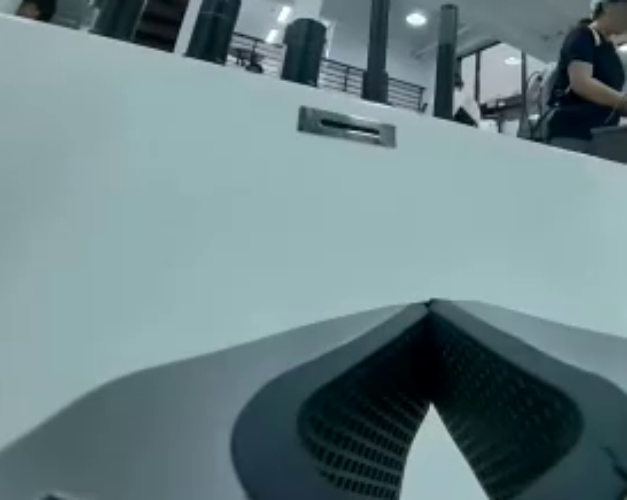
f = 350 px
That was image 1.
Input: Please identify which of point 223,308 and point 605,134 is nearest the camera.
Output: Point 223,308.
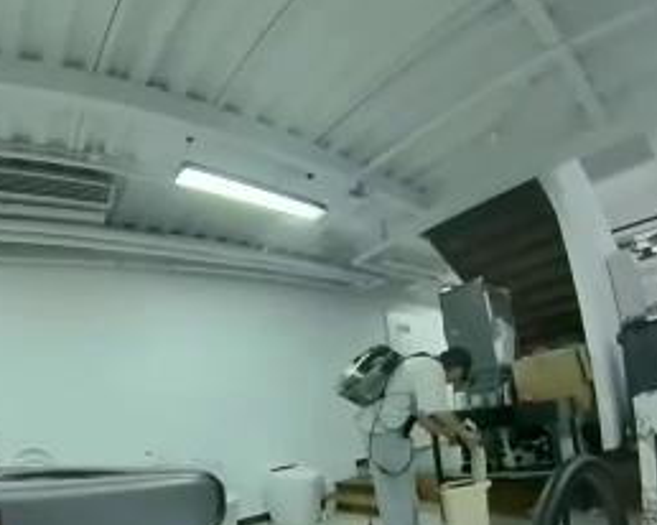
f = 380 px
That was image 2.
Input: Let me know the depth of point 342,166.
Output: 308.8 cm.
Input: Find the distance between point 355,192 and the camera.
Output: 295.0 cm.
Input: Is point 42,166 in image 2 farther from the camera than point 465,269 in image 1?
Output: Yes.
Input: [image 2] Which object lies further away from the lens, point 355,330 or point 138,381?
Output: Point 355,330.
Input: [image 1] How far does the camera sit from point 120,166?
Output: 29.4 cm.
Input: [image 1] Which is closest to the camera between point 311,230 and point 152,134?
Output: Point 152,134.
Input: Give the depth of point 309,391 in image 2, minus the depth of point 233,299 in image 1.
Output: 367.9 cm.
